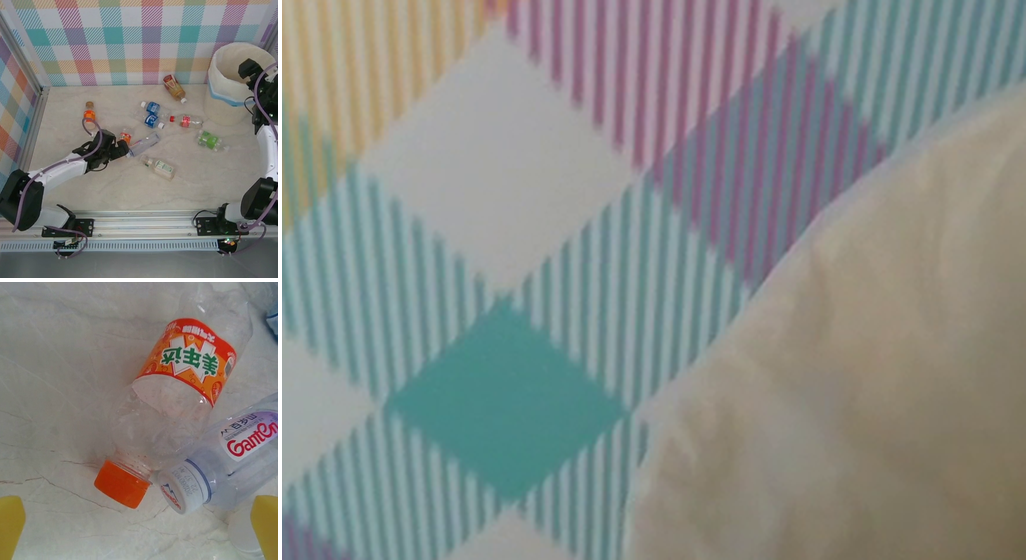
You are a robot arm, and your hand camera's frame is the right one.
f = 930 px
[request] I'm wondering how far the surface at (482, 513) is from the surface at (799, 109).
[a] 51.0 cm
[b] 26.4 cm
[reply] b
[request] I'm wondering how far the surface at (391, 471) is from the surface at (747, 109).
[a] 14.1 cm
[b] 25.5 cm
[c] 46.0 cm
[reply] b
[request] I'm wondering how far the surface at (811, 67) is from the surface at (868, 90).
[a] 1.4 cm
[b] 5.3 cm
[c] 2.7 cm
[reply] c
